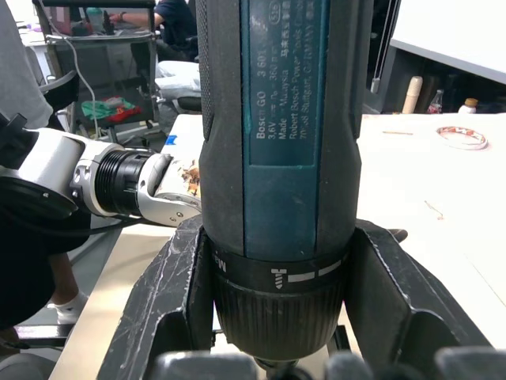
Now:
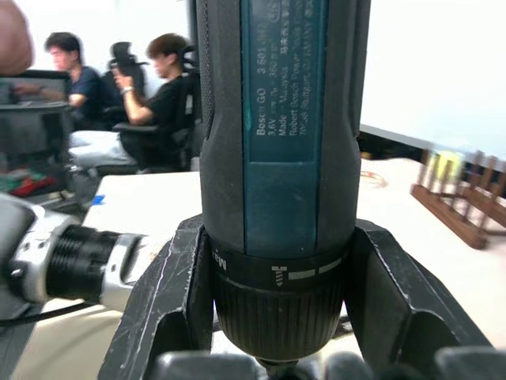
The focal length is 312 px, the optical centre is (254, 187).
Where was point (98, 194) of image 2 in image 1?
[173, 132]
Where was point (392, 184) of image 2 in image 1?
[495, 146]
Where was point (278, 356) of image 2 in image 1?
on the gripper
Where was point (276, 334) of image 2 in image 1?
on the gripper
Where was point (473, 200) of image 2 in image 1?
out of view
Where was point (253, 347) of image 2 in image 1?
on the gripper
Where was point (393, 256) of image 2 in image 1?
on the gripper
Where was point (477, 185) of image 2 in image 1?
out of view
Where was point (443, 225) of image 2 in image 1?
out of view
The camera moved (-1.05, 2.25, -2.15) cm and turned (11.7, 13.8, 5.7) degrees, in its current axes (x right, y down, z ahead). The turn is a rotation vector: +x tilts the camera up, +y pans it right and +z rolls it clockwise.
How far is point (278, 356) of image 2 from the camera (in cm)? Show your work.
Same point in image 1: it moves with the camera, so can't triangulate
Depth: about 8.0 cm
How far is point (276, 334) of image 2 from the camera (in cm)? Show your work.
Same point in image 1: it moves with the camera, so can't triangulate
Depth: about 7.7 cm
